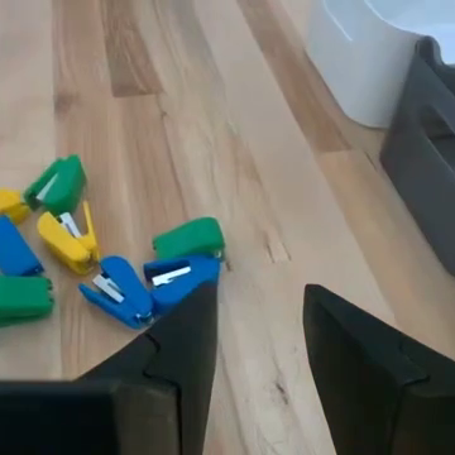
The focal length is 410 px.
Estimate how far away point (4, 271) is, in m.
0.21
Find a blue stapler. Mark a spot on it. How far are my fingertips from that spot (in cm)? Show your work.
Where the fingertips would meet: pixel (263, 298), depth ≈ 10.9 cm
Blue stapler: pixel (123, 297), depth ≈ 20.5 cm
Ahead = object depth - fingertip depth = 20.5 - 10.9 = 9.6 cm
Right of the fingertips ≈ -6.0 cm
Down from the fingertips ≈ 1.6 cm
Distance = √(ahead² + right² + down²) = √(9.6² + (-6.0)² + 1.6²) = 11.4 cm
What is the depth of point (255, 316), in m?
0.22
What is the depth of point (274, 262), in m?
0.24
